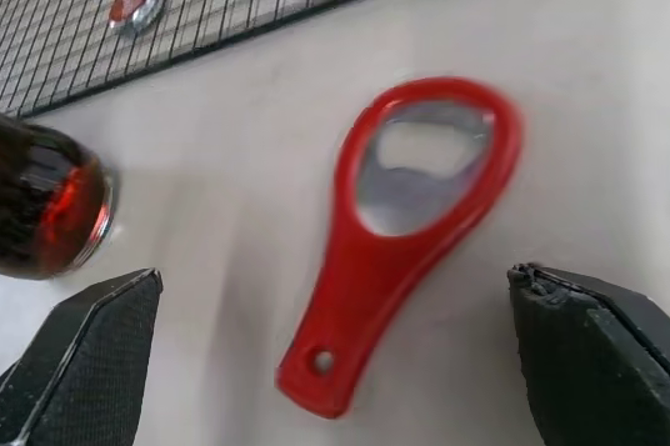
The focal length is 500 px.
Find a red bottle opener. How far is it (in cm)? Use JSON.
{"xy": [406, 220], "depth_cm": 11.4}
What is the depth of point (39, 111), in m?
0.23
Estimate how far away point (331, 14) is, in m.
0.16
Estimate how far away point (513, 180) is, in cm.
10.7
